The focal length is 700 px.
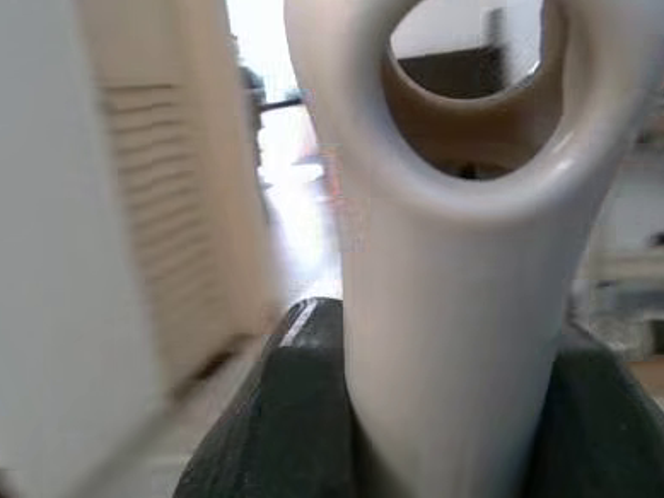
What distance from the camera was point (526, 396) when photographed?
0.212ft

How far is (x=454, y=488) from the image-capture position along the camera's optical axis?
0.226 ft

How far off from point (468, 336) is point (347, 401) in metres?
0.016

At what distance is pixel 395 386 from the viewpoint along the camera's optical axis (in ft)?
0.209

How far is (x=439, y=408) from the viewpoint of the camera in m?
0.063

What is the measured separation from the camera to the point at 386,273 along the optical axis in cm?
5.9

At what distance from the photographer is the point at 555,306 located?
0.061 metres

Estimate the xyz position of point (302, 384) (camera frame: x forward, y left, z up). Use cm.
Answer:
(6.9, 0.3, -1.4)

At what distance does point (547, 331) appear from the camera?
0.061m

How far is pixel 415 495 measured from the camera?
70 mm

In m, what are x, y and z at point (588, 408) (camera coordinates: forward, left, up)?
(0.066, -0.025, -0.016)

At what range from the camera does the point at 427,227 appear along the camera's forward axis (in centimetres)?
5.6

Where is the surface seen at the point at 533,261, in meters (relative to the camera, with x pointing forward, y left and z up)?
(0.057, -0.017, -0.001)
